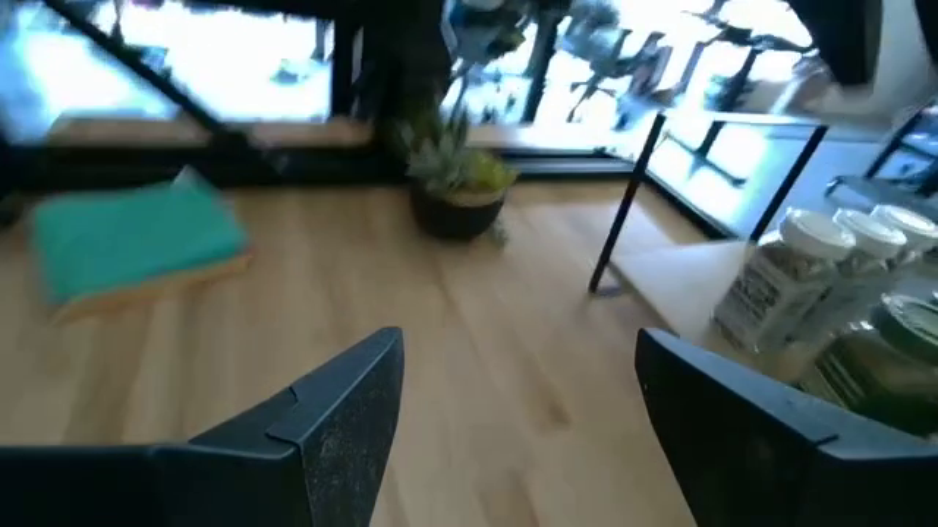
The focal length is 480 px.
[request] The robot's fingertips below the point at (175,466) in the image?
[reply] no
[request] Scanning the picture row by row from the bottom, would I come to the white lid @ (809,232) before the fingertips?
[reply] no
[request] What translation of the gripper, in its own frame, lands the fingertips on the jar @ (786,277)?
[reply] 20.2 cm right, then 6.7 cm down, then 20.6 cm forward
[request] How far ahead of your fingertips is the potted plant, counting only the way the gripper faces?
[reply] 35.1 cm
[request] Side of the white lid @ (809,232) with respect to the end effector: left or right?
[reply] right
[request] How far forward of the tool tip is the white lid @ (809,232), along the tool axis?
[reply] 20.4 cm
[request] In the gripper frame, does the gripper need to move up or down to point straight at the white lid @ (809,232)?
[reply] down
